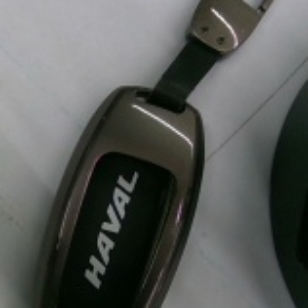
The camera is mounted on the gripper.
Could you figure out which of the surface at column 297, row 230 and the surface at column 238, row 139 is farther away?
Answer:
The surface at column 238, row 139
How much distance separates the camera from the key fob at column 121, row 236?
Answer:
12.9 centimeters
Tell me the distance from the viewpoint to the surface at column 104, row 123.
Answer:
13.0 centimeters
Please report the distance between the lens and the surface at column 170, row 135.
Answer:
13.2 centimeters
